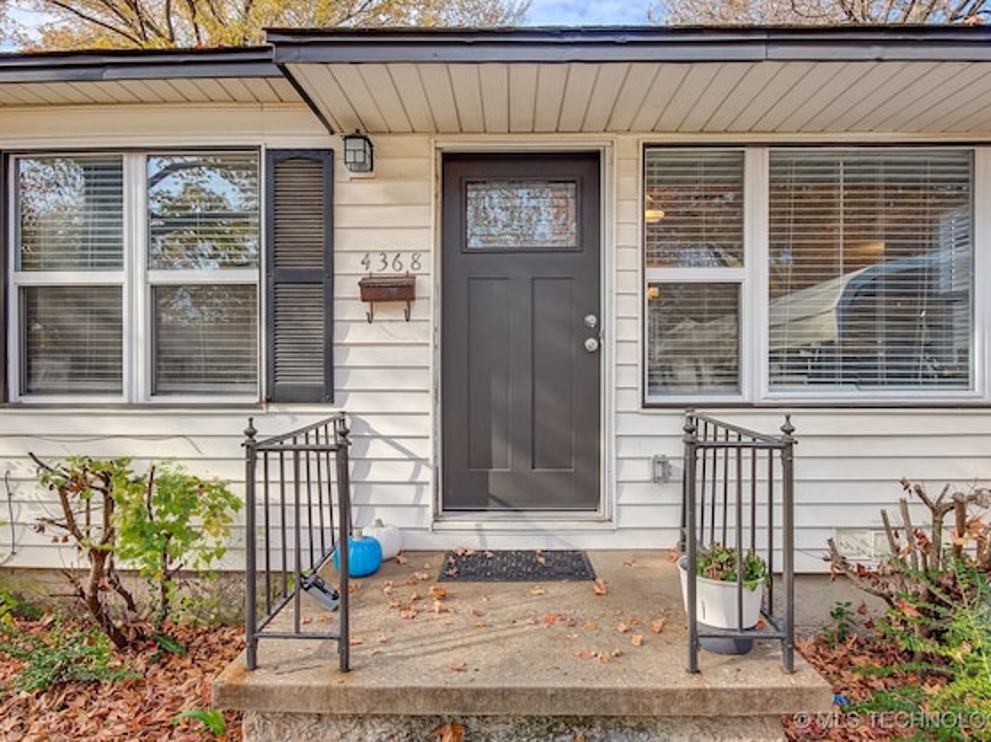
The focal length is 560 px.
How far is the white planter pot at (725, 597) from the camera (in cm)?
197.9
